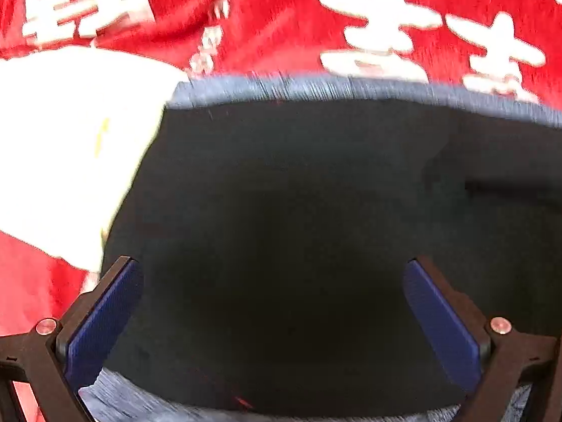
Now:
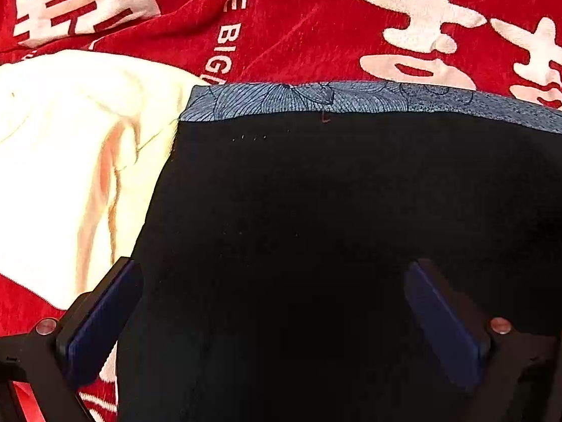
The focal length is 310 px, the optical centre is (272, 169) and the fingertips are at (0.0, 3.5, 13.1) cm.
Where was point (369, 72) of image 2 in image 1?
[329, 67]
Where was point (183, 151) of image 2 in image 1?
[167, 135]
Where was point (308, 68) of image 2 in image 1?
[277, 65]
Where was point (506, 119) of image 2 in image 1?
[449, 105]
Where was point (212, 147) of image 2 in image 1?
[191, 131]
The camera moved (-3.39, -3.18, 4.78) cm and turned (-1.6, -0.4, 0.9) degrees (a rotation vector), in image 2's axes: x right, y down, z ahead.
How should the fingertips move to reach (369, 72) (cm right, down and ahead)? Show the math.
In image 1: (329, 67)
Lens distortion: too large to triangulate
Depth ≈ 30.6 cm
Right of the camera ≈ 10.3 cm
Down from the camera ≈ -10.3 cm
Offset = (right, down, depth) − fingertips = (10.3, -10.3, 30.6) − (0.0, 3.5, 13.1) = (10.3, -13.8, 17.5) cm
Between the fingers? no
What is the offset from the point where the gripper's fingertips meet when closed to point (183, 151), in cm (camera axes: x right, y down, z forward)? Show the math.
In image 1: (167, 135)
Lens distortion: too large to triangulate
Depth ≈ 25.3 cm
Right of the camera ≈ -7.5 cm
Down from the camera ≈ -1.5 cm
Offset = (right, down, depth) − fingertips = (-7.5, -1.5, 25.3) − (0.0, 3.5, 13.1) = (-7.5, -5.0, 12.2) cm
Between the fingers? no
